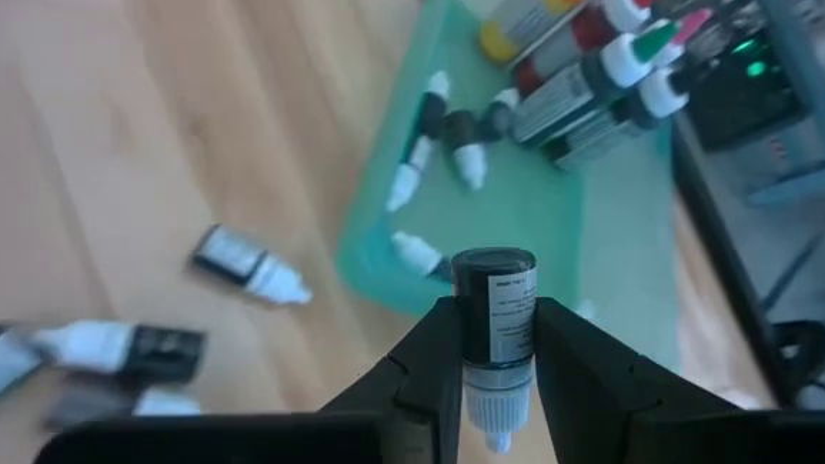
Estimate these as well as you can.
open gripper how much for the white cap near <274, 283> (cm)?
I'd estimate 1.6 cm.
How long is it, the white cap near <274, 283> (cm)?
2.6 cm.
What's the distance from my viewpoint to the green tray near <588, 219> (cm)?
About 34.7 cm.
